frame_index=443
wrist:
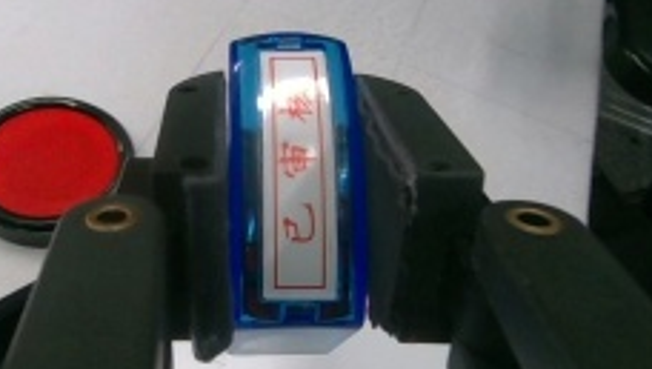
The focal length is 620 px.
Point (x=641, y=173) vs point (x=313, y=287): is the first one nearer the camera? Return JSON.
{"answer": false}
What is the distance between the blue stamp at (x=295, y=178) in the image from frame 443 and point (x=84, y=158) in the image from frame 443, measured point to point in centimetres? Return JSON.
{"answer_cm": 16.9}
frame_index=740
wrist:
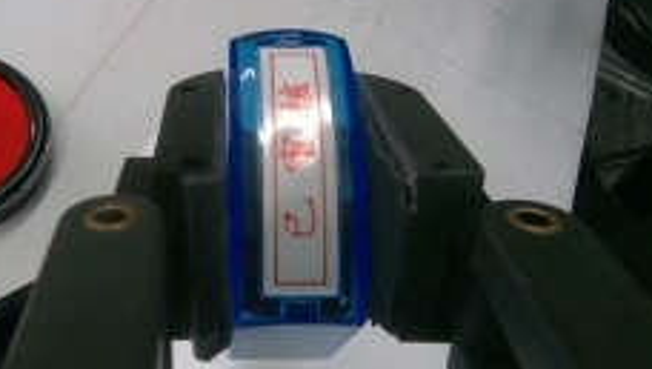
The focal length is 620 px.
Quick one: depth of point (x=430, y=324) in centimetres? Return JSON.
{"answer_cm": 9.6}
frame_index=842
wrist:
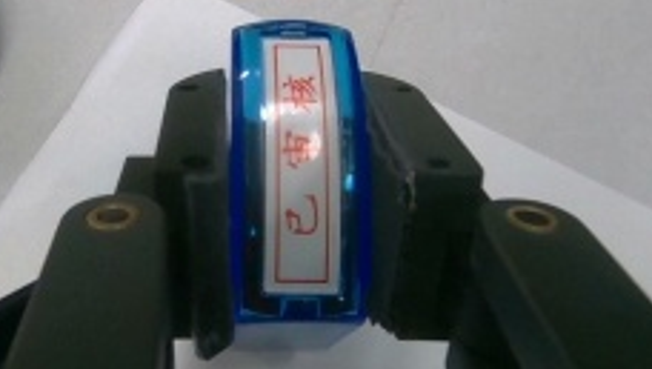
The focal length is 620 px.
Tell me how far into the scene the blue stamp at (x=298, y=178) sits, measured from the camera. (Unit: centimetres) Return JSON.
{"answer_cm": 10.0}
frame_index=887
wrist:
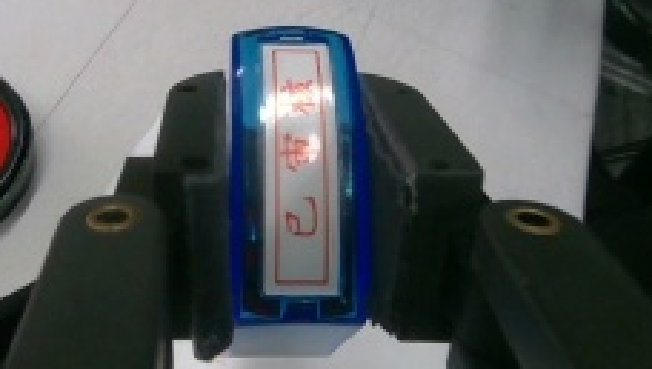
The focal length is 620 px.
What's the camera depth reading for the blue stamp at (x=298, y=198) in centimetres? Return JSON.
{"answer_cm": 10.0}
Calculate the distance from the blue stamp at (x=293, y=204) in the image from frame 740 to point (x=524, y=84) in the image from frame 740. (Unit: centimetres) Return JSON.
{"answer_cm": 23.4}
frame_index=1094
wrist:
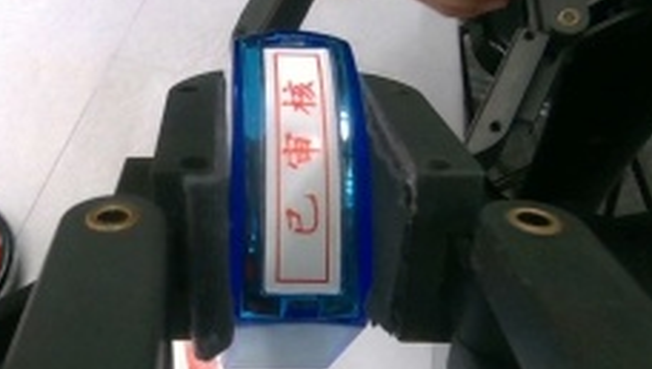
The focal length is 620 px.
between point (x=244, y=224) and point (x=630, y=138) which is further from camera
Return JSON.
{"answer": "point (x=630, y=138)"}
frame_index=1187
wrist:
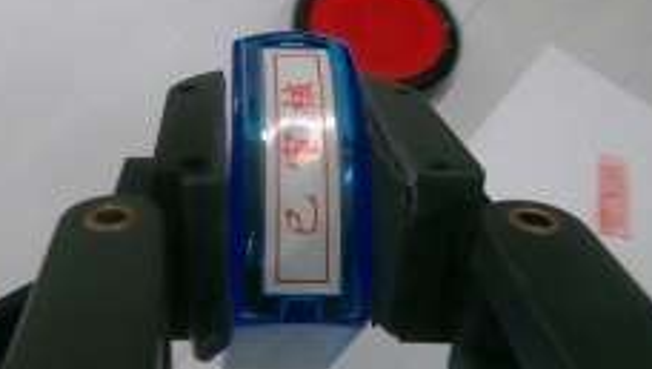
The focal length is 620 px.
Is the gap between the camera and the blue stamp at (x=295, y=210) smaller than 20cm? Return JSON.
{"answer": true}
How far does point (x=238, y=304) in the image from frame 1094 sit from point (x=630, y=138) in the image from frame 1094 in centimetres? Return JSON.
{"answer_cm": 42.7}
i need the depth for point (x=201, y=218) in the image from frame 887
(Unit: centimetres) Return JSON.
{"answer_cm": 8.5}
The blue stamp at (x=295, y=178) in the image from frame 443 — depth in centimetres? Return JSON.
{"answer_cm": 10.3}
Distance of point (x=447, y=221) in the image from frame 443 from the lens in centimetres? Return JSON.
{"answer_cm": 9.0}
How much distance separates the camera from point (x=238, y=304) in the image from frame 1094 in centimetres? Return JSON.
{"answer_cm": 9.8}
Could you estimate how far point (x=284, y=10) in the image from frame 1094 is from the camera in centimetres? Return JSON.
{"answer_cm": 19.5}
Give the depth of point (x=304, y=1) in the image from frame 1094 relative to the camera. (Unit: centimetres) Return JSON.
{"answer_cm": 20.1}
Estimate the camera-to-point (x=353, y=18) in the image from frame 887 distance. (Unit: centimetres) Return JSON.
{"answer_cm": 28.0}
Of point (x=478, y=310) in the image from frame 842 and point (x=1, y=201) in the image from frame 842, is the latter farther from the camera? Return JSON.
{"answer": true}
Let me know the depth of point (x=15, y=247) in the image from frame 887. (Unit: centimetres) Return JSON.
{"answer_cm": 18.4}
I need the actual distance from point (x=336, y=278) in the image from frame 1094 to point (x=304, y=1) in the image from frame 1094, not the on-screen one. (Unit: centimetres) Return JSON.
{"answer_cm": 12.6}
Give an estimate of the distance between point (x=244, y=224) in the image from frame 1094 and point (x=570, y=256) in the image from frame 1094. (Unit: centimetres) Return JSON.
{"answer_cm": 4.7}
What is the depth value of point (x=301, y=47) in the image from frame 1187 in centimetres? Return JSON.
{"answer_cm": 11.1}
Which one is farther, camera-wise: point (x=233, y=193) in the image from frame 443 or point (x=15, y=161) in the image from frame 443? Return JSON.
{"answer": "point (x=15, y=161) in the image from frame 443"}
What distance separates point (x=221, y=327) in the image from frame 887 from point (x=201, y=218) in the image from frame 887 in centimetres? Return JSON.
{"answer_cm": 1.9}
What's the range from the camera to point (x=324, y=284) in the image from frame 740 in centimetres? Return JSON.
{"answer_cm": 10.0}
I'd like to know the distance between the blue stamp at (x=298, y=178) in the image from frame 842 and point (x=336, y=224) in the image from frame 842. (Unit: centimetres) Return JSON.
{"answer_cm": 0.9}
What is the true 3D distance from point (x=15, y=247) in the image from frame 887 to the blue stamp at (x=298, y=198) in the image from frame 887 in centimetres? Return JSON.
{"answer_cm": 12.6}
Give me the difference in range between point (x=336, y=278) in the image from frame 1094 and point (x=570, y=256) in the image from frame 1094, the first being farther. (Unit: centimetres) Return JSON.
{"answer_cm": 2.3}
